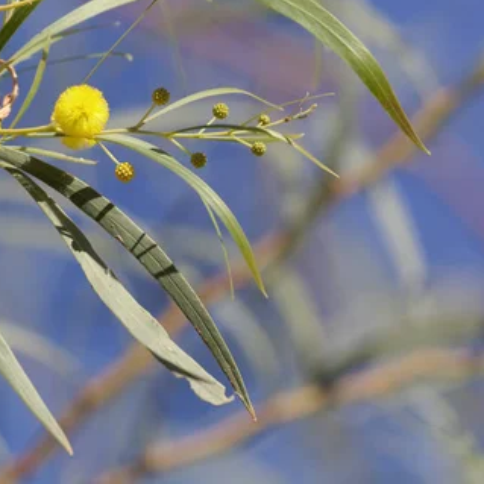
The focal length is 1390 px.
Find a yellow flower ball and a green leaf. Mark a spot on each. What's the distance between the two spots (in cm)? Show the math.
Yellow flower ball: at (81, 116), depth ≈ 28.4 cm
Green leaf: at (307, 20), depth ≈ 28.6 cm
Gap in the image plane ≈ 5.1 cm
Depth gap = 28.6 − 28.4 = 0.2 cm
Straight-line distance = √(gap in the image plane² + depth gap²) = √(5.1² + 0.2²) = 5.1 cm
